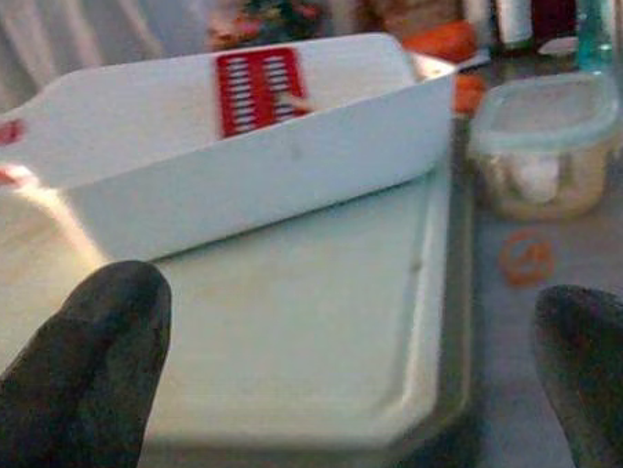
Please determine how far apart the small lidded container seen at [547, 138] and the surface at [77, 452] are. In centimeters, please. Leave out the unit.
21.6

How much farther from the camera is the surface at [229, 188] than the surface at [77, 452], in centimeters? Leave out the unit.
15.5

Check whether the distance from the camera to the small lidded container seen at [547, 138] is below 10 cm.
no

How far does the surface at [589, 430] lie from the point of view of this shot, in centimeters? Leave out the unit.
7.9

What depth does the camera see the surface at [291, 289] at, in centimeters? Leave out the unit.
19.6

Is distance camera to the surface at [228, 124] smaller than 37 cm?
yes

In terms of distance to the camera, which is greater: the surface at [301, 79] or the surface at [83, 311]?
surface at [301, 79]

